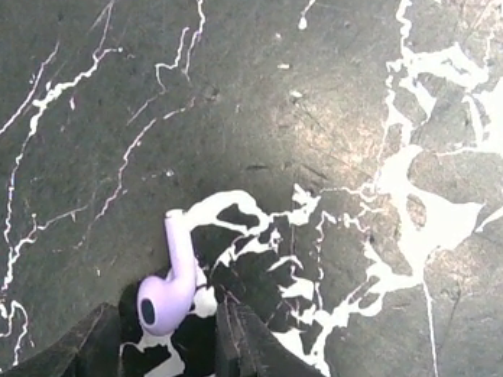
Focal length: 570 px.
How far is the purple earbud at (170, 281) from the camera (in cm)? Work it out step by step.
Real size ~ 3.0 cm
Edges: (151, 334), (189, 231)
Apparent size = sqrt((189 - 151)**2 + (334 - 231)**2) = 110 px
Distance from the camera = focal length * real size / apparent size = 570 * 3.0 / 110 = 15.5 cm
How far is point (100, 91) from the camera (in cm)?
15.5
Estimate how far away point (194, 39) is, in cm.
15.0
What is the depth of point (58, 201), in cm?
15.9
